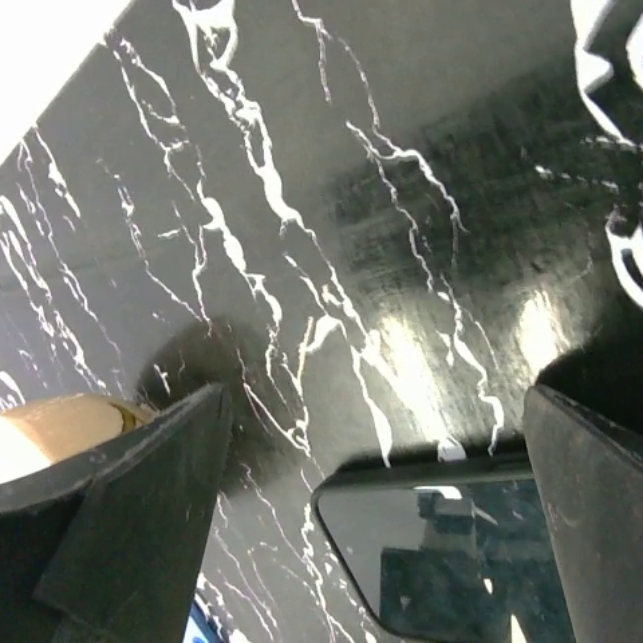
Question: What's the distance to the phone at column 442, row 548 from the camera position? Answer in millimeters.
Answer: 180 millimeters

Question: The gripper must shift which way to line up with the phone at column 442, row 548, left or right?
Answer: Right

